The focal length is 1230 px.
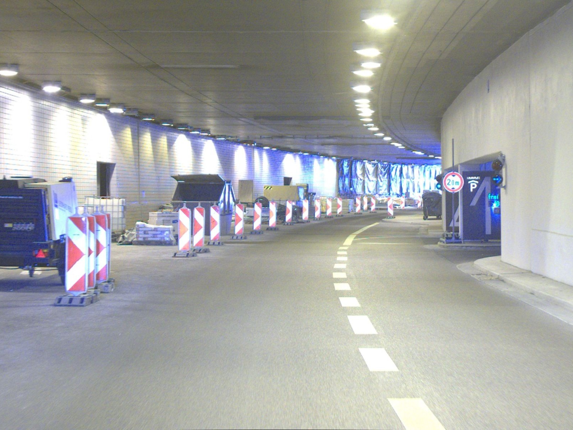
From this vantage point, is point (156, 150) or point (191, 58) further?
point (156, 150)

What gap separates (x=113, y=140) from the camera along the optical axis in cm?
4167

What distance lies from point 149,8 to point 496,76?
449 inches

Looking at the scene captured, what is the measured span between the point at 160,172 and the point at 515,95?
2616cm

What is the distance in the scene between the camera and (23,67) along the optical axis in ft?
91.9

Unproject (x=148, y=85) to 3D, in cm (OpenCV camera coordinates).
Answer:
(-373, -350, 3318)

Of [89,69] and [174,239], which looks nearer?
[89,69]

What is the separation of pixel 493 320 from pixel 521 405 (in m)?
5.98

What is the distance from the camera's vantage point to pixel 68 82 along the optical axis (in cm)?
3222

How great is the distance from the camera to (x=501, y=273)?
23105 mm

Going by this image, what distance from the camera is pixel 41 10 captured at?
773 inches

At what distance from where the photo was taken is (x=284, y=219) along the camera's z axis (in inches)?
2025

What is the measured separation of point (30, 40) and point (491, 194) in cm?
1658

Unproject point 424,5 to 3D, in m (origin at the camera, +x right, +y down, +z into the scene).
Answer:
(2.10, -3.18, 18.73)

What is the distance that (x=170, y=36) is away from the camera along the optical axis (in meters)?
22.8

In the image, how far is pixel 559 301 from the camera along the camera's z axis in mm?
17263

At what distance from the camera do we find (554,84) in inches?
816

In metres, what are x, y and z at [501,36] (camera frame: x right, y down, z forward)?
(3.97, -3.27, 22.66)

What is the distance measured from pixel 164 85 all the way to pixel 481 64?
31.3ft

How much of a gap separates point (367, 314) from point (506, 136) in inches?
472

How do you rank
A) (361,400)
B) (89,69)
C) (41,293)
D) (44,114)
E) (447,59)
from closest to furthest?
1. (361,400)
2. (41,293)
3. (447,59)
4. (89,69)
5. (44,114)

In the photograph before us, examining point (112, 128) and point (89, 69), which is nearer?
point (89, 69)

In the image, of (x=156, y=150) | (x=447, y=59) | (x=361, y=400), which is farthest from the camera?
(x=156, y=150)
